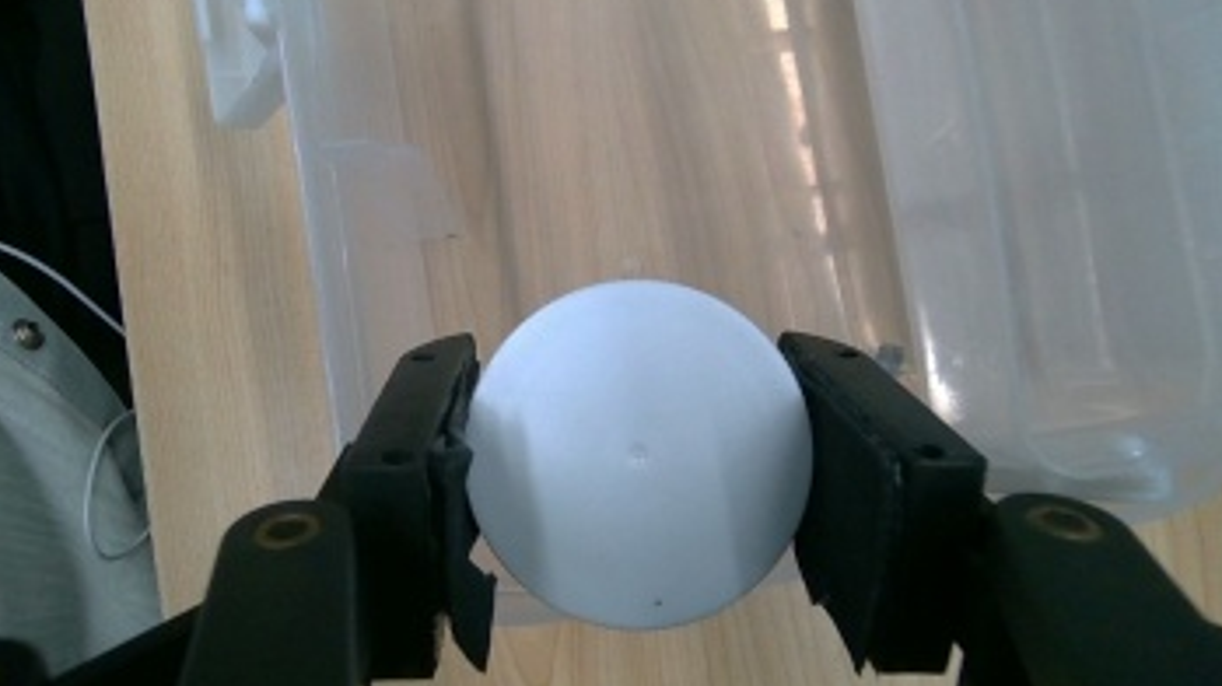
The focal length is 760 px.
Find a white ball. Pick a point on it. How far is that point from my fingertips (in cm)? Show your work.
Where the fingertips would meet: pixel (622, 383), depth ≈ 11.2 cm
White ball: pixel (639, 432), depth ≈ 8.4 cm
Ahead = object depth − fingertip depth = 8.4 − 11.2 = -2.8 cm
Right of the fingertips ≈ 0.0 cm
Down from the fingertips ≈ 0.4 cm
Distance = √(ahead² + right² + down²) = √((-2.8)² + 0.0² + 0.4²) = 2.8 cm
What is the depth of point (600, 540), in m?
0.084
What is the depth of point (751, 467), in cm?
8.5
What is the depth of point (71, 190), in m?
0.270
